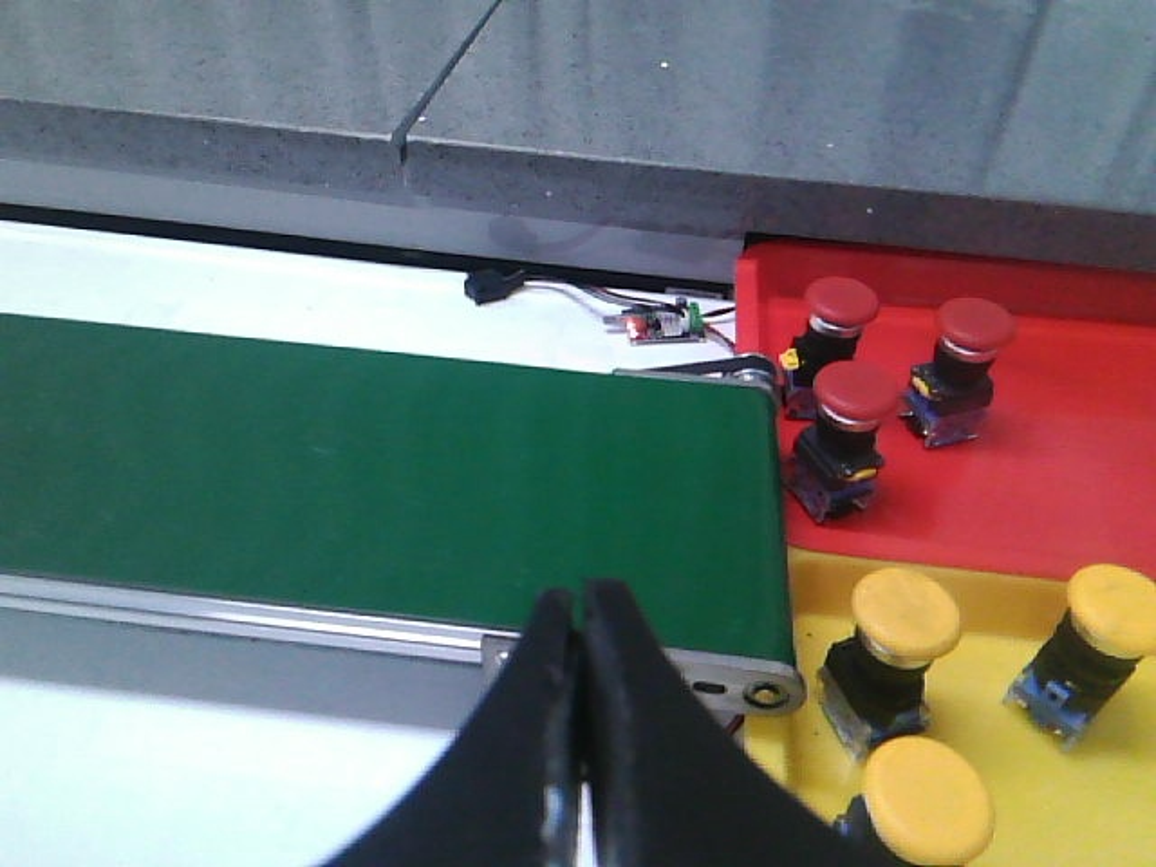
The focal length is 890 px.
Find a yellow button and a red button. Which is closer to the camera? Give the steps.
Yellow button: at (929, 802), depth ≈ 26.2 cm
Red button: at (844, 302), depth ≈ 45.3 cm
Compare the depths: 26.2 < 45.3
Closer to the camera: yellow button
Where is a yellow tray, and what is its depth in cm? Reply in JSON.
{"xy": [1073, 808], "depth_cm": 34.1}
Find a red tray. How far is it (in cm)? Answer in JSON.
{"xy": [1050, 495], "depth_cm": 45.9}
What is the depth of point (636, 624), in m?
0.102
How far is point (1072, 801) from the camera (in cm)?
34.4
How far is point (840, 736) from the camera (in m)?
0.357
